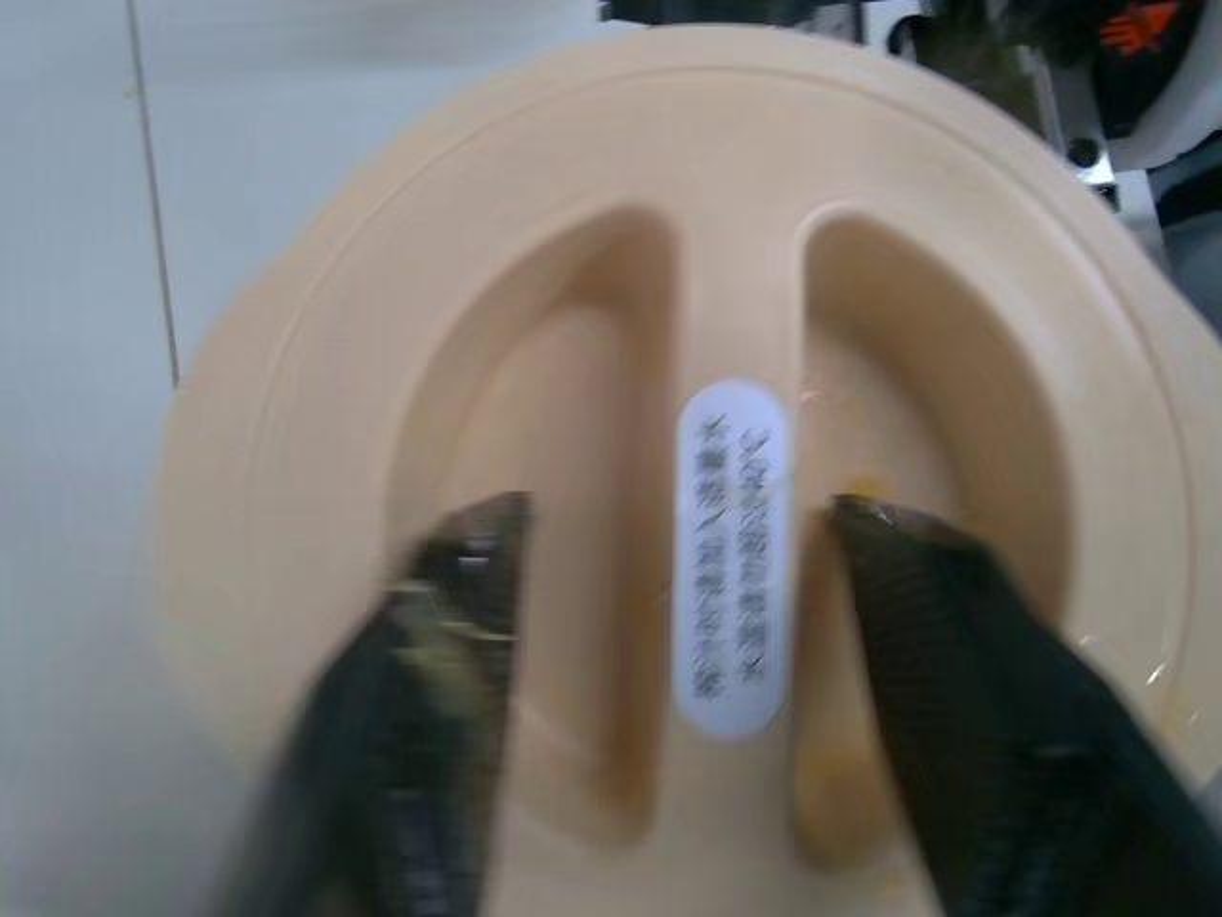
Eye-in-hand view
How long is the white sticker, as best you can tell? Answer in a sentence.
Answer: The real-world length of the white sticker comes to approximately 43 mm.
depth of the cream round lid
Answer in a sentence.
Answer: The cream round lid sits 99 mm from the camera.
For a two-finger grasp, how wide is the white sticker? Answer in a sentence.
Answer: The white sticker measures 13 mm across.
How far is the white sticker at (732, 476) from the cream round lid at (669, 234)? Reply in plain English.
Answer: Straight-line distance, the white sticker at (732, 476) to the cream round lid at (669, 234): 34 mm.
